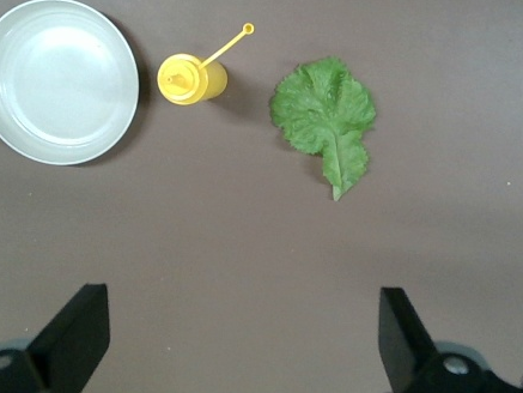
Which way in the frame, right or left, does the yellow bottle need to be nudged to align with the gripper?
right
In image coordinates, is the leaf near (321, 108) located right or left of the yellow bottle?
right
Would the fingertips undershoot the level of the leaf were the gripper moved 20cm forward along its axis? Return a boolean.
true
